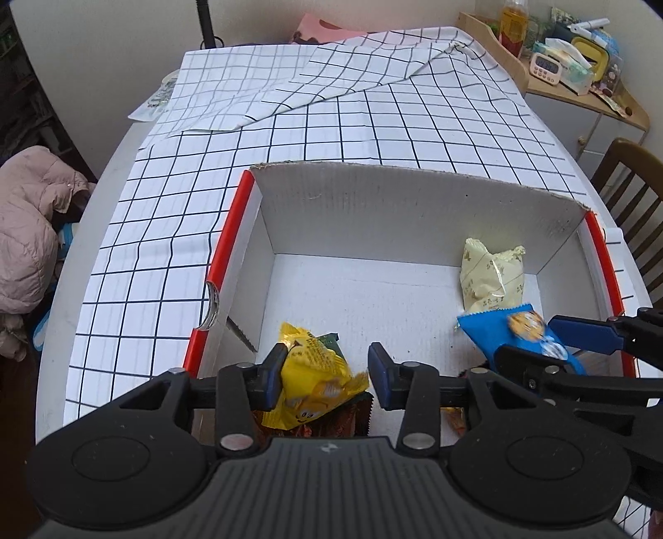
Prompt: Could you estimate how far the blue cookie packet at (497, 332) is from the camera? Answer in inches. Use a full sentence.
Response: In camera coordinates, the blue cookie packet at (497, 332) has a depth of 6.5 inches.

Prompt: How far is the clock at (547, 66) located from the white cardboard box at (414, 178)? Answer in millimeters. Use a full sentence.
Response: Going straight from the clock at (547, 66) to the white cardboard box at (414, 178) covers 660 millimeters.

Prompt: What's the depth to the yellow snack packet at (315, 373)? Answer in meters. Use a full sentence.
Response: The distance from the camera to the yellow snack packet at (315, 373) is 0.130 meters.

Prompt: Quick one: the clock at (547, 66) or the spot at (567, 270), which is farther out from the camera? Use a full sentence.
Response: Of the two, the spot at (567, 270) and the clock at (547, 66), the farther is the clock at (547, 66).

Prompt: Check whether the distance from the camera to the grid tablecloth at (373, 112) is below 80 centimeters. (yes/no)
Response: Yes.

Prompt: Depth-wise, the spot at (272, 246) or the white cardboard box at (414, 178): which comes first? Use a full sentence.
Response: Between the spot at (272, 246) and the white cardboard box at (414, 178), the one closer to the camera is the white cardboard box at (414, 178).

